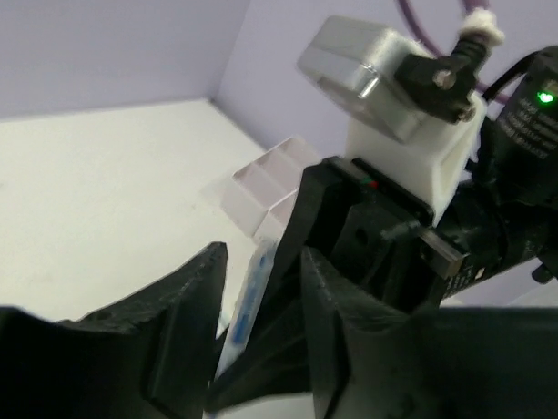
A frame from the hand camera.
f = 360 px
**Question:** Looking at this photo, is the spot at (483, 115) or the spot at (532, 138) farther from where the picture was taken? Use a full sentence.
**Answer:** Looking at the spot at (483, 115) and the spot at (532, 138), the one further back is the spot at (532, 138).

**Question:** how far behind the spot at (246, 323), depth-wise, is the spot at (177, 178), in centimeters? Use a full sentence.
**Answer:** Relative to the camera, the spot at (177, 178) is deeper than the spot at (246, 323) by 49.6 centimetres.

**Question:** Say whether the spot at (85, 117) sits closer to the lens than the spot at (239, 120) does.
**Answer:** Yes

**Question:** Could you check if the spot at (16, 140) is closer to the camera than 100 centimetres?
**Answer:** Yes

